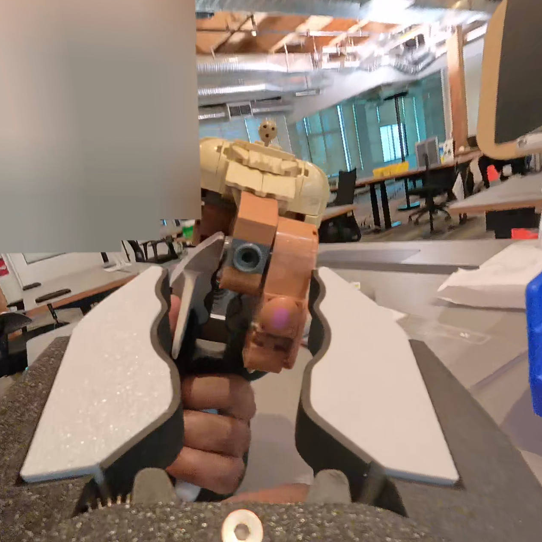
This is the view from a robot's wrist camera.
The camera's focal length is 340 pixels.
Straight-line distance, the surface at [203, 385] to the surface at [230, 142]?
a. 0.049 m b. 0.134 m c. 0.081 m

b. 0.134 m

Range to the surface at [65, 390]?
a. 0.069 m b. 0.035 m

a. 0.069 m

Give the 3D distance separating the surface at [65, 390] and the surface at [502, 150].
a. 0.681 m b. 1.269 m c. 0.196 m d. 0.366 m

a. 0.681 m

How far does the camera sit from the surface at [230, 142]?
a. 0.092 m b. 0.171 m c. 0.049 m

b. 0.171 m

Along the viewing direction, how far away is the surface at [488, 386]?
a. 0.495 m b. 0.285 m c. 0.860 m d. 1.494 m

b. 0.285 m

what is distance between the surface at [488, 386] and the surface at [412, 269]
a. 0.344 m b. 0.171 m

a. 0.344 m

